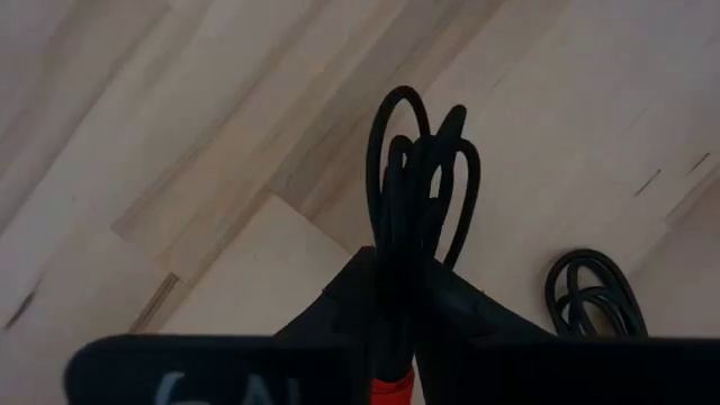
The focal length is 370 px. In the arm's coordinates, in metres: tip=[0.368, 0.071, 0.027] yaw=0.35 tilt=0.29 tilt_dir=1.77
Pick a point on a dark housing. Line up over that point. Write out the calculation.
Dark housing: at (225, 377)
Where the gripper would land: (384, 247)
Offset right in the image ≈ -0.026 m
Offset up in the image ≈ 0.007 m, after correcting for the viewing angle (in raw pixels, the point is below the landing spot)
Image right, in the arm's axes = (cos(yaw), sin(yaw)) = (cos(0.35), sin(0.35)) = (0.939, 0.343)
Image up, in the arm's axes = (-sin(yaw), cos(yaw)) = (-0.343, 0.939)
Move = offset right × image right + offset up × image up = -0.026 × (0.939, 0.343) + 0.007 × (-0.343, 0.939) = (-0.027, -0.002) m
New position = tip + move = (0.368, 0.071) + (-0.027, -0.002) = (0.341, 0.069) m
Length of the move = √((-0.027)² + (-0.002)²) = 0.027 m
Lined up to begin with (within 0.02 m)? 0.027 ≥ 0.02, so no
